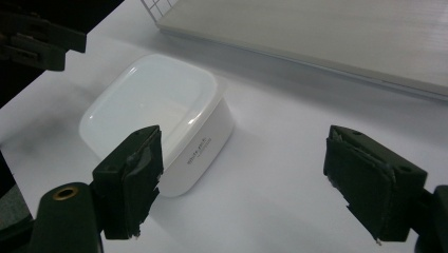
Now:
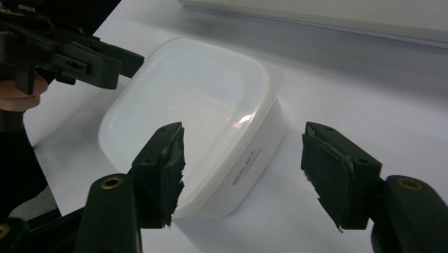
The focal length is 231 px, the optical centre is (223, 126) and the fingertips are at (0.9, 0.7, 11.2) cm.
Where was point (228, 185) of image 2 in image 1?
[183, 163]
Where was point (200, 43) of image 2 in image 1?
[168, 58]
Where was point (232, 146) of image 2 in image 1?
[185, 133]
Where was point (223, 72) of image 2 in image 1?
[183, 81]
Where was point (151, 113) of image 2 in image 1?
[125, 110]
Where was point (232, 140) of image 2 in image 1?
[185, 130]
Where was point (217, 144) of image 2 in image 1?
[174, 132]
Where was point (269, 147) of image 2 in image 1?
[220, 137]
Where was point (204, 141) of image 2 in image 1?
[164, 131]
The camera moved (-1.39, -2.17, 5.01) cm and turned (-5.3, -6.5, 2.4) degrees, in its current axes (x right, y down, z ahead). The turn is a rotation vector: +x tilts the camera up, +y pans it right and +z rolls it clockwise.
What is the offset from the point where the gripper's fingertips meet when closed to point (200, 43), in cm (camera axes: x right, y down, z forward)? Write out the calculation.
Match in image 1: (168, 58)
Lens distortion: small
Without the rotation = (168, 58) rotated by (5.3, 6.5, -2.4) degrees = (191, 38)
Shift in x = 191 - 200 = -9 px, too small to triangulate
Depth by eye ≈ 17.4 cm
Right of the camera = (x - centre x) × depth / focal length = (200 - 223) × 17.4 / 231 = -1.7 cm
Down from the camera = (y - centre y) × depth / focal length = (43 - 126) × 17.4 / 231 = -6.3 cm
From the fingertips = (right, down, depth) - fingertips = (-1.7, -6.3, 17.4) - (0.9, 0.7, 11.2) = (-2.6, -7.0, 6.2) cm
Is that point where the fingertips would close? no
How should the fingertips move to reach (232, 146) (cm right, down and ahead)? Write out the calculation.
Match in image 1: (185, 133)
Lens distortion: small
Without the rotation = (185, 133) rotated by (5.3, 6.5, -2.4) degrees = (211, 113)
Shift in y = 113 - 146 = -33 px
Pixels from centre = 113 - 126 = -13 px
Depth = (focal length × move down - pixels from centre × move ahead) / shift = (231 × (-2.17) - (-13) × 5.01) / (-33) = (-501.27 - (-65.13)) / (-33) = -436.14 / (-33) = 13.2 cm
Right of the camera = (x - centre x) × depth / focal length = (232 - 223) × 13.2 / 231 = 0.5 cm
Down from the camera = (y - centre y) × depth / focal length = (146 - 126) × 13.2 / 231 = 1.1 cm
From the fingertips = (right, down, depth) - fingertips = (0.5, 1.1, 13.2) - (0.9, 0.7, 11.2) = (-0.4, 0.4, 2.0) cm
Is that point where the fingertips would close? no
